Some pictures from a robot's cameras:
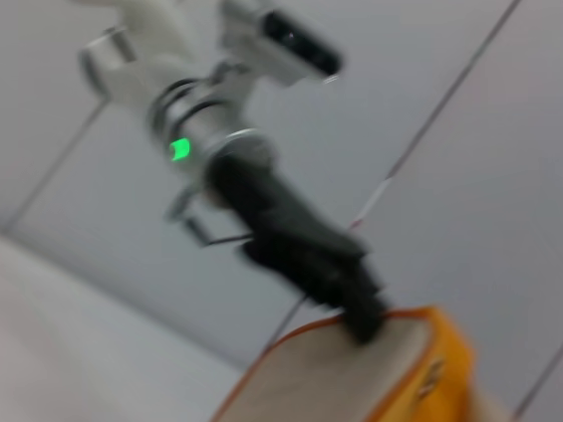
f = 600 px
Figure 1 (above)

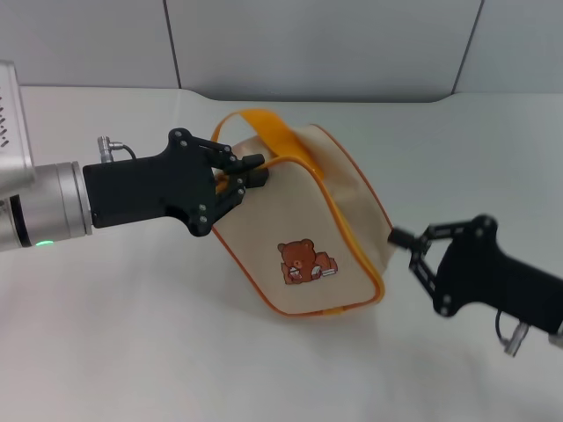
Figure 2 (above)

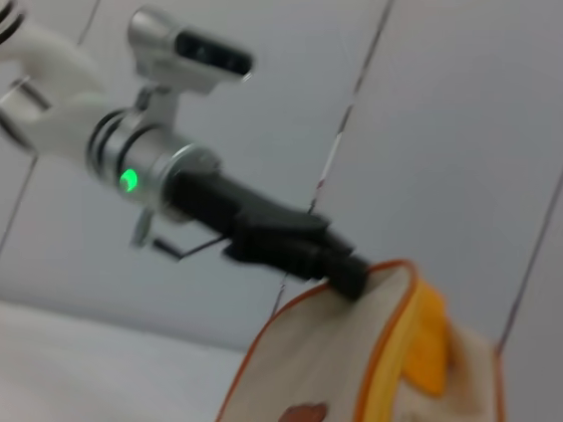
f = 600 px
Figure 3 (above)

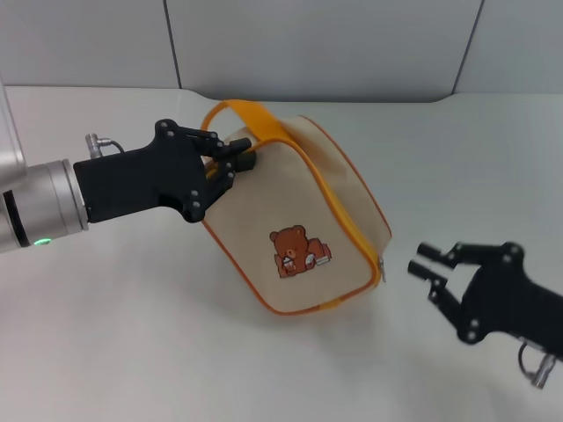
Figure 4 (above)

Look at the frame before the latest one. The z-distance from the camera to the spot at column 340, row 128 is 913 mm.
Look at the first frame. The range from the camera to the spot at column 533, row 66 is 838 mm.
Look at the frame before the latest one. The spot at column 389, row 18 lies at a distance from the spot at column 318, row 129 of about 197 mm.
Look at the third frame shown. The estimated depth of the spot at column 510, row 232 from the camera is 773 mm.
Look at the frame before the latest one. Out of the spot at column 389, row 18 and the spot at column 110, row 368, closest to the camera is the spot at column 110, row 368.
